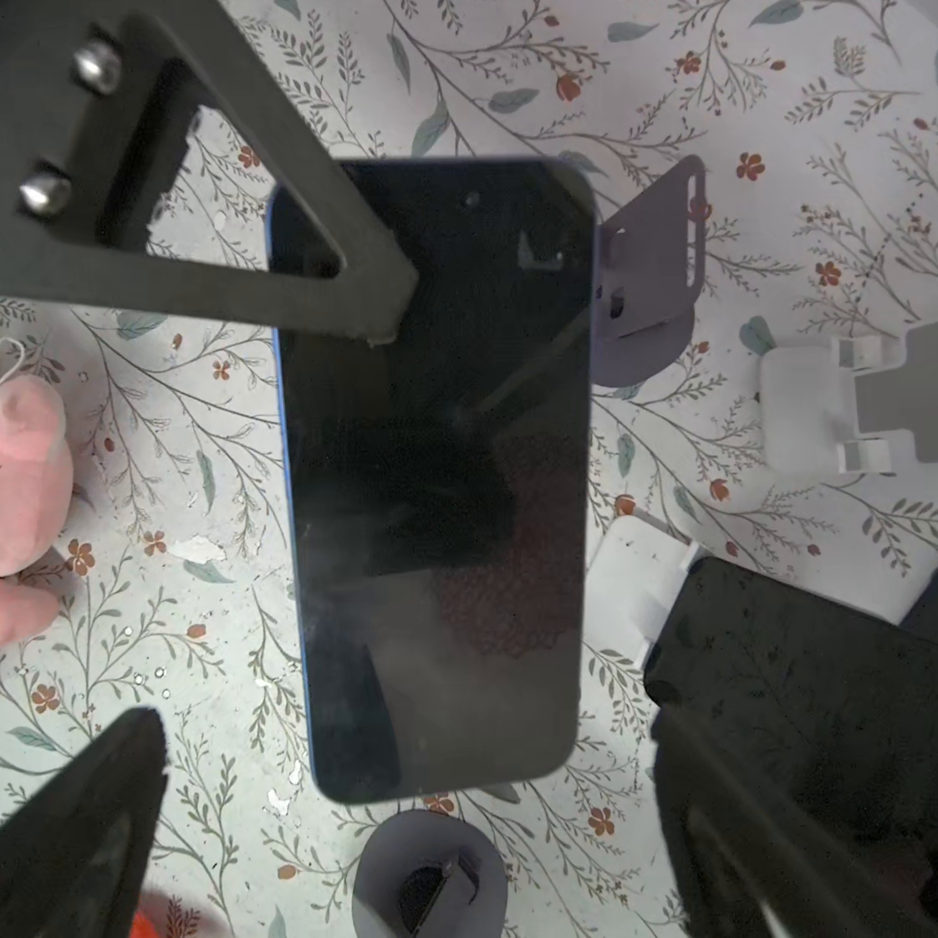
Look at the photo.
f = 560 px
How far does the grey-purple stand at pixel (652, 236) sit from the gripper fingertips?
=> 222 millimeters.
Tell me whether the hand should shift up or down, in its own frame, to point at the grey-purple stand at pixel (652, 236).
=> Up.
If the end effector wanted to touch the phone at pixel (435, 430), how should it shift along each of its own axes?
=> Right by 7 millimeters, then up by 29 millimeters, then forward by 50 millimeters.
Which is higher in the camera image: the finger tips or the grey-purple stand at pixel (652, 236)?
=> The grey-purple stand at pixel (652, 236).
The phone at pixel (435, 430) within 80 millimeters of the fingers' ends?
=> Yes.
